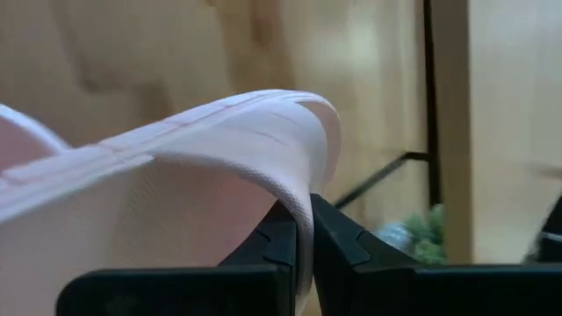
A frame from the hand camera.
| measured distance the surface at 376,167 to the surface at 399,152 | 2 inches |
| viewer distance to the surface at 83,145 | 6 inches |
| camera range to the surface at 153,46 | 7 inches |
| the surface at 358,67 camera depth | 11 inches |
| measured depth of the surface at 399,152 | 14 inches |
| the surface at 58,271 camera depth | 4 inches |
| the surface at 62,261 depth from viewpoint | 4 inches |
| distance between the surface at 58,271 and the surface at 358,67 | 11 inches |
